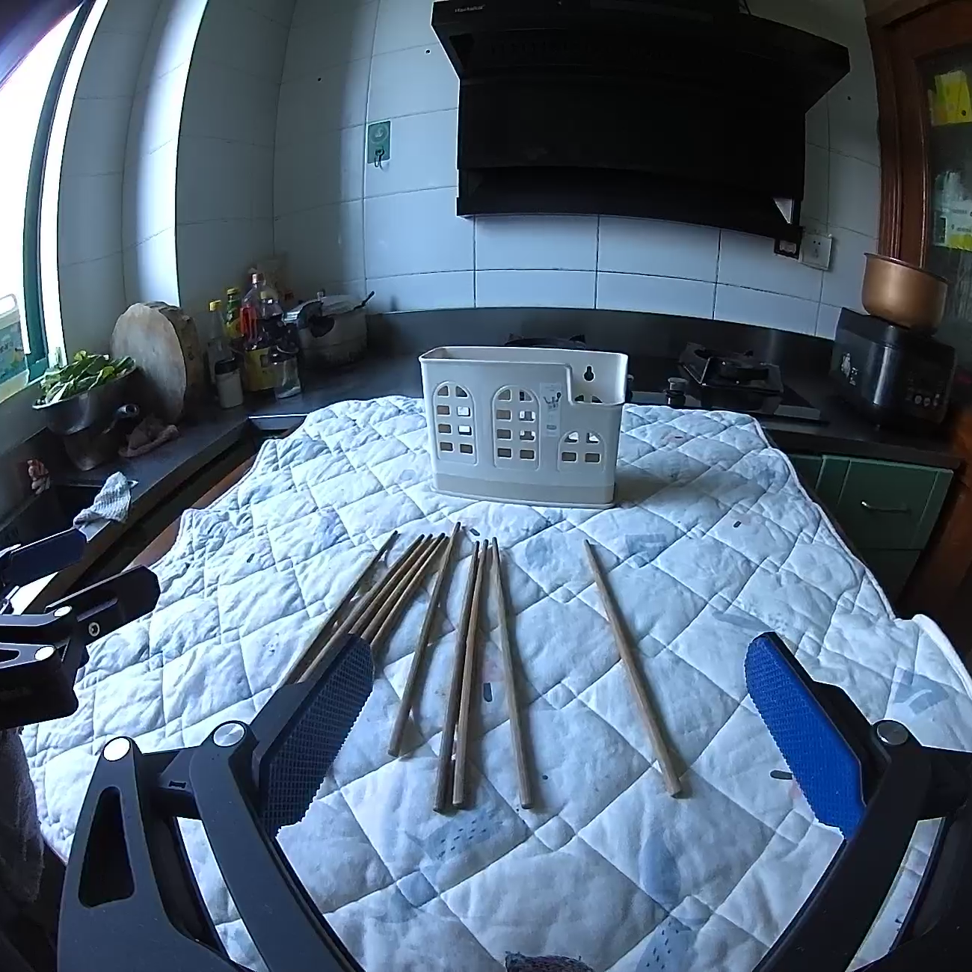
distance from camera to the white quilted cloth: 40.2 centimeters
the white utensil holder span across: 18.8 centimeters
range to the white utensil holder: 42.2 centimeters
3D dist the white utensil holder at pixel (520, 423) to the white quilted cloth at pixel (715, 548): 21.3 centimeters
